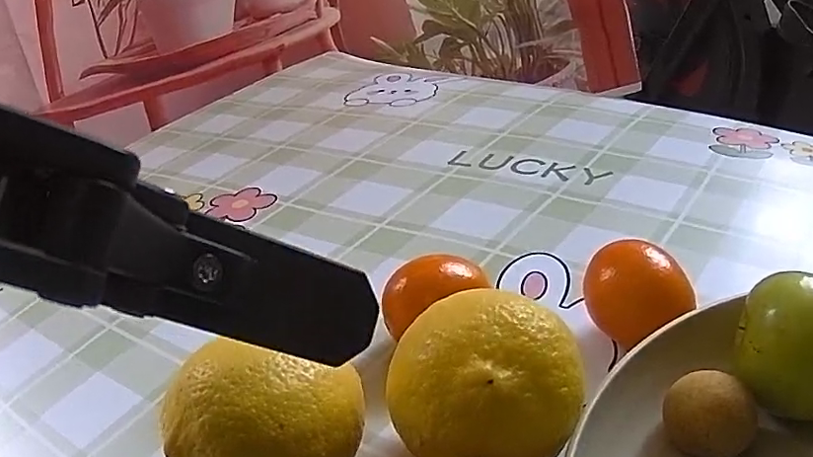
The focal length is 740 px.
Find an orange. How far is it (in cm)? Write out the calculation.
Location: (633, 286)
Edges: (589, 314), (675, 260)
Apparent size = √((675 - 589)² + (314 - 260)²) = 102 px
Actual size ≈ 3.6 cm
Distance from the camera = focal length × actual size / apparent size = 740 × 3.6 / 102 = 26.1 cm
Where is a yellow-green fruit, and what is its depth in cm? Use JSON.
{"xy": [261, 428], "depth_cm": 18.7}
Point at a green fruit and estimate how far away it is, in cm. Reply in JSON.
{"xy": [809, 352], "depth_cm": 19.4}
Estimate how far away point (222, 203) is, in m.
0.405
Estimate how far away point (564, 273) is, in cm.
30.7
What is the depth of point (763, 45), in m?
1.023
